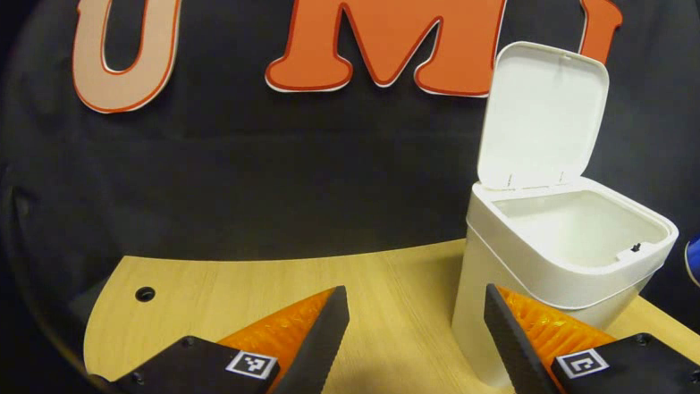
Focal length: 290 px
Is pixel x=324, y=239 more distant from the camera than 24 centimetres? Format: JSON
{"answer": true}
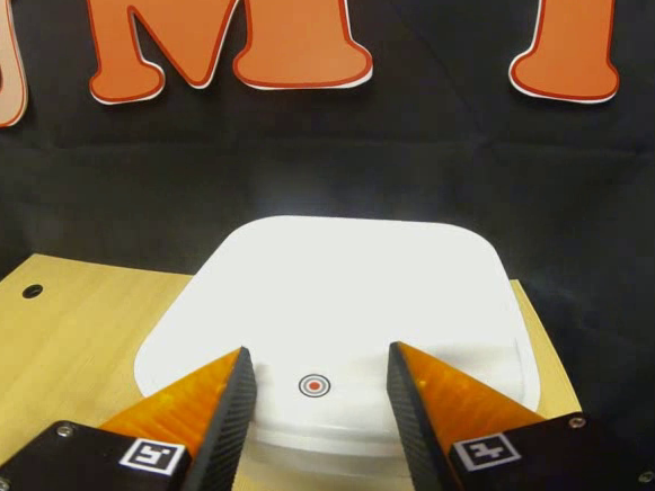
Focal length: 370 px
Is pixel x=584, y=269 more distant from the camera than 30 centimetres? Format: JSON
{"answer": true}
